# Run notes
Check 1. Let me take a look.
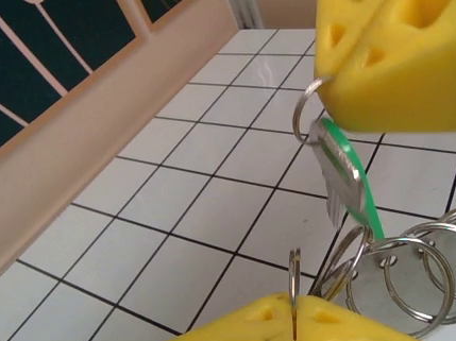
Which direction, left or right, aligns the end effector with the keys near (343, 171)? Right
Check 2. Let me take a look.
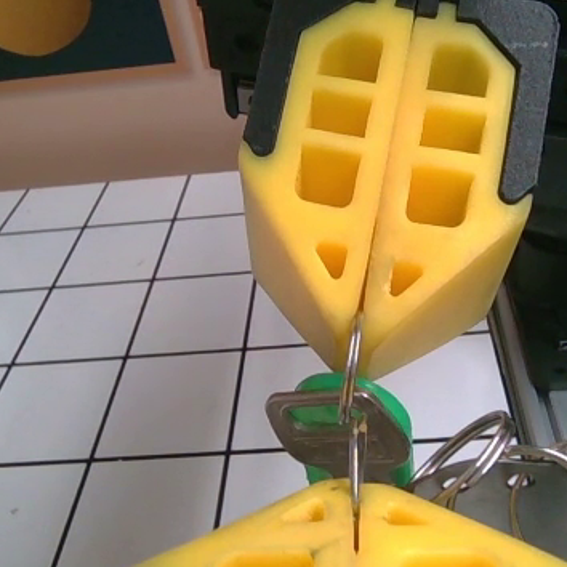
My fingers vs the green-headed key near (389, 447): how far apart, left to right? 0.7 cm to the right
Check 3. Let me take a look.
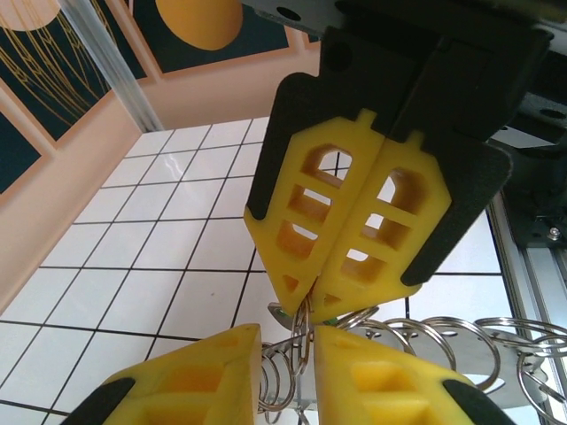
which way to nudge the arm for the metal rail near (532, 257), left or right Right
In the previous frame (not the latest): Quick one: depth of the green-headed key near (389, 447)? About 11.1 cm
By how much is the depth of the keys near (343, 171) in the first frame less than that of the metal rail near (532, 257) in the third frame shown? 27.6 cm
